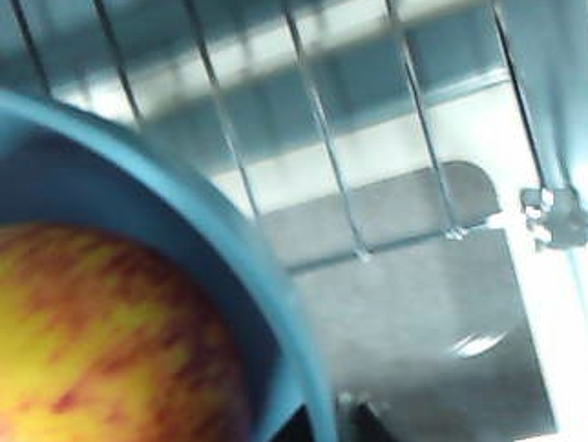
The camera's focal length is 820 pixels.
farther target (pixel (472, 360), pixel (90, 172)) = Pixel (472, 360)
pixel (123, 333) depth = 122 mm
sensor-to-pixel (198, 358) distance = 129 mm
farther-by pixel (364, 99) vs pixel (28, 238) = 97 mm
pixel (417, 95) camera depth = 219 mm
